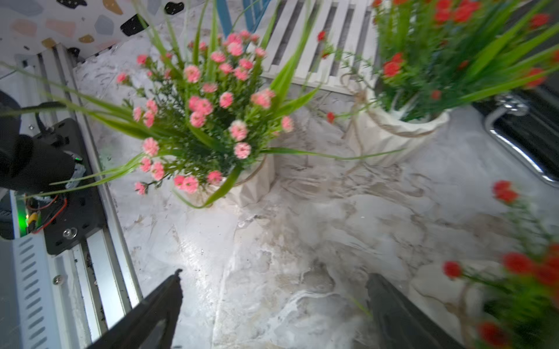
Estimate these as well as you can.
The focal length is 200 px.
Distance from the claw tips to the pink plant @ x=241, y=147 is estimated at 8.2cm.
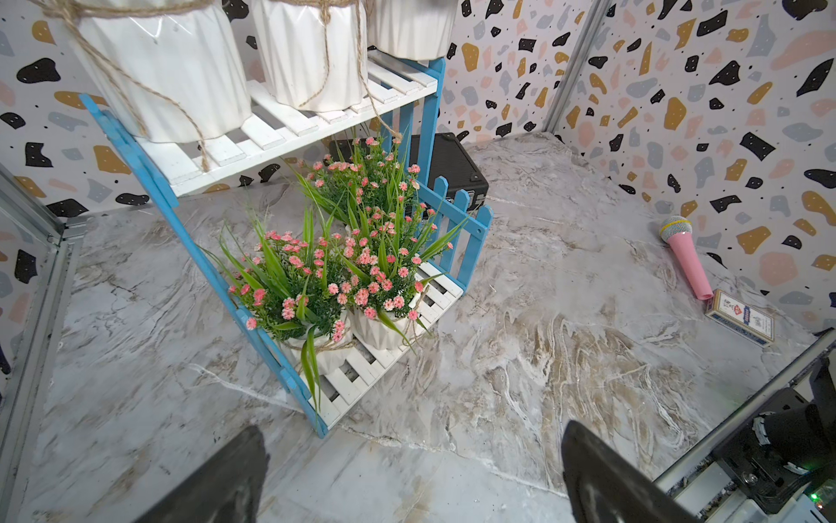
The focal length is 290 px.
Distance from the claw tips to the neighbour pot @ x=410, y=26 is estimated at 30.3cm.
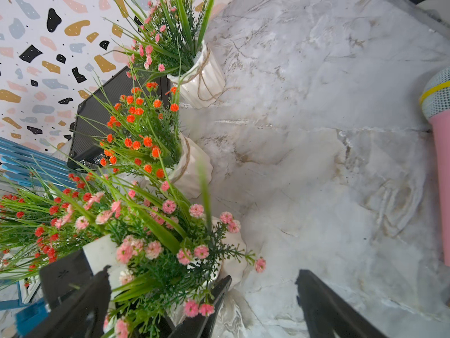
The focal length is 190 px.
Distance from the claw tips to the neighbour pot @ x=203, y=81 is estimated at 31.8cm.
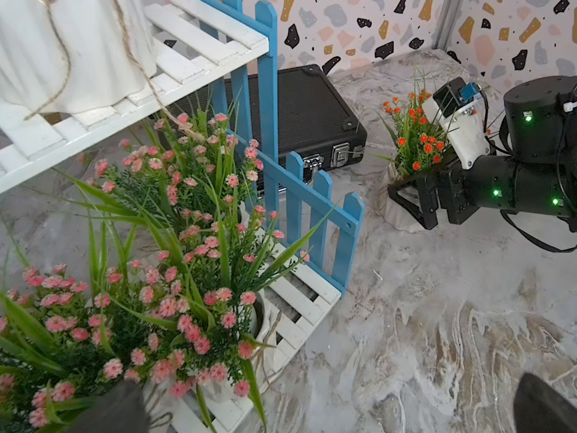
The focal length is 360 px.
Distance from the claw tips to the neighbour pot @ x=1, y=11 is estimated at 21.1cm.
